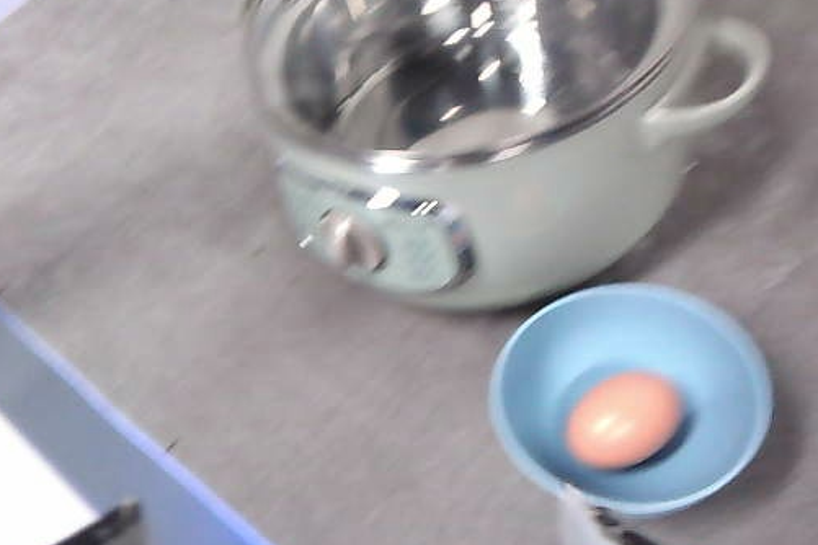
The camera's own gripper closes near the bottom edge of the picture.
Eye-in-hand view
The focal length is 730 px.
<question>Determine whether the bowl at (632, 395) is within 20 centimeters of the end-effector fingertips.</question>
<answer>No.</answer>
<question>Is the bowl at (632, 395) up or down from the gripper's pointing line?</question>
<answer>Down.</answer>
